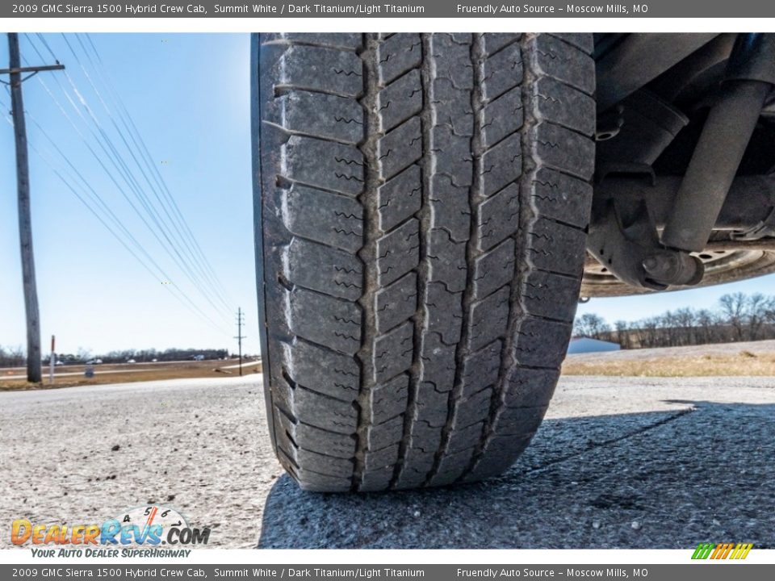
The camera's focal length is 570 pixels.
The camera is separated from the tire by 43.1 centimeters.
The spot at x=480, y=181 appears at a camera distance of 43.2 centimeters.
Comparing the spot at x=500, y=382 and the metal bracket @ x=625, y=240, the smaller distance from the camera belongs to the spot at x=500, y=382.
